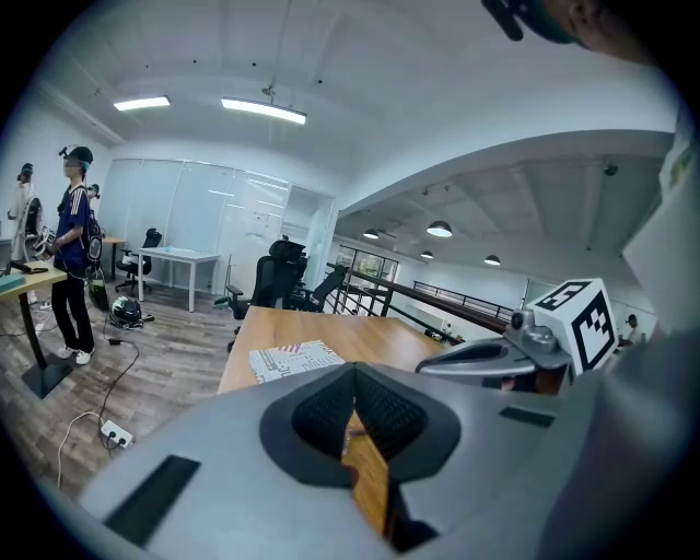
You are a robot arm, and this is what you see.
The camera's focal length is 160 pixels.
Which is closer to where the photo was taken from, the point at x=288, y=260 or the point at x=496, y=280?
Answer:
the point at x=288, y=260
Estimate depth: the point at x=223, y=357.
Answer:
1.24 m.
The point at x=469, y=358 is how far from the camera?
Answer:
Its depth is about 0.15 m.
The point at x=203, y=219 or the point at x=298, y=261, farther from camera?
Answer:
The point at x=203, y=219 is the more distant one.
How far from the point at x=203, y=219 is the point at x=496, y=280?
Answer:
I'd say 7.71 m.
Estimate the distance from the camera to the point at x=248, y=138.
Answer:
Maybe 2.25 m.
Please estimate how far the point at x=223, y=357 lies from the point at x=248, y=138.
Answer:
Around 3.61 m, point to point.
